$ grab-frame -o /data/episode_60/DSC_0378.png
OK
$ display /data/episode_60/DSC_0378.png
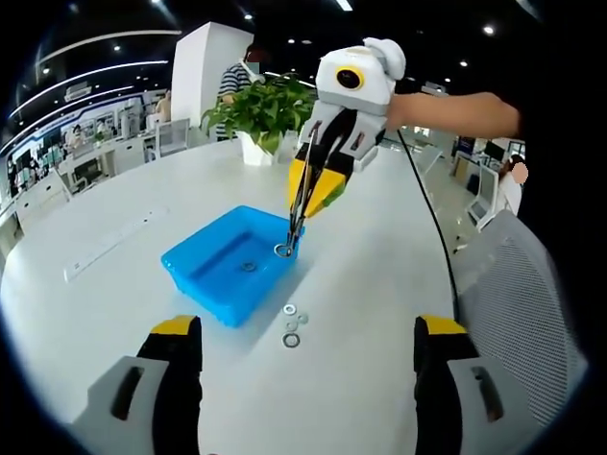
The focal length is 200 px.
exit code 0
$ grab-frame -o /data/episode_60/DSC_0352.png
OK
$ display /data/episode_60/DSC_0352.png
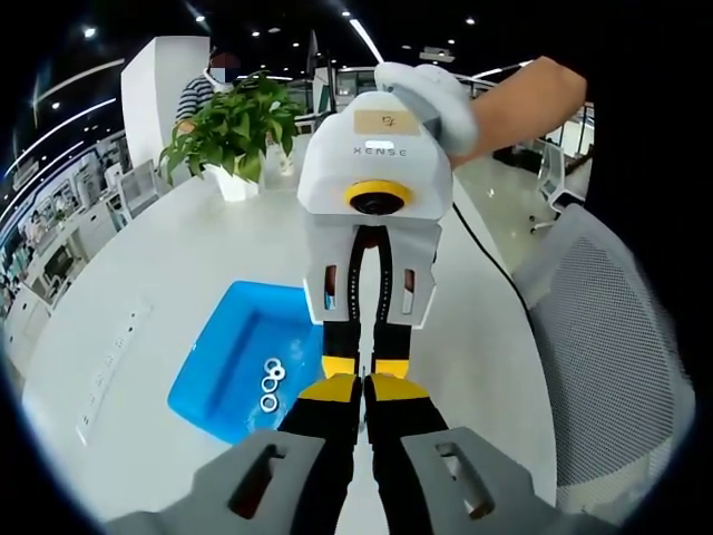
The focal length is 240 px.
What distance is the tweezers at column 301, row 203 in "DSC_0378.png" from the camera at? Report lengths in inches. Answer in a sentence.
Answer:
The distance between the lens and the tweezers at column 301, row 203 in "DSC_0378.png" is 7.2 inches.
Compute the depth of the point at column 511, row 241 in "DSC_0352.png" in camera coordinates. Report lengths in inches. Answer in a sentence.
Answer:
The camera sees the point at column 511, row 241 in "DSC_0352.png" at a depth of 69.5 inches.
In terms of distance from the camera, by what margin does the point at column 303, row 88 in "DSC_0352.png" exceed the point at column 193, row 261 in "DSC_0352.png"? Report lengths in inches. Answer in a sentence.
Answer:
Relative to the camera, the point at column 303, row 88 in "DSC_0352.png" is deeper than the point at column 193, row 261 in "DSC_0352.png" by 143.2 inches.
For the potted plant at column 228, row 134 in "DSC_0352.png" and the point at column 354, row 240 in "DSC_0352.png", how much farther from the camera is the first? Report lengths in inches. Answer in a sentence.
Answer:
The potted plant at column 228, row 134 in "DSC_0352.png" sits deeper in the scene than the point at column 354, row 240 in "DSC_0352.png", by 10.5 inches.
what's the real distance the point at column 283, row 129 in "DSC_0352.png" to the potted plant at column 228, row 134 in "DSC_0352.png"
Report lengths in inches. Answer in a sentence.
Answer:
The distance from the point at column 283, row 129 in "DSC_0352.png" to the potted plant at column 228, row 134 in "DSC_0352.png" is 5.1 inches.
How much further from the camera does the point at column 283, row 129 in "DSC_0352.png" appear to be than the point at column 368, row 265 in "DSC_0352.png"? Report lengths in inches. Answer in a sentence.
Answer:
Subtracting the depth of the point at column 368, row 265 in "DSC_0352.png" from that of the point at column 283, row 129 in "DSC_0352.png" gives 4.4 inches.
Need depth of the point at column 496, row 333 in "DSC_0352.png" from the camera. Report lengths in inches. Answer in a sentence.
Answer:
Seen from the camera, the point at column 496, row 333 in "DSC_0352.png" lies at a depth of 9.8 inches.
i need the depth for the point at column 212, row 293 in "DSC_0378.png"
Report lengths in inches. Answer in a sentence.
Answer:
The distance from the camera to the point at column 212, row 293 in "DSC_0378.png" comes out to 9.1 inches.
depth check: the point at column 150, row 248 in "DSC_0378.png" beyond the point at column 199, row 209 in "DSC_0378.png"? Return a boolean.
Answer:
false
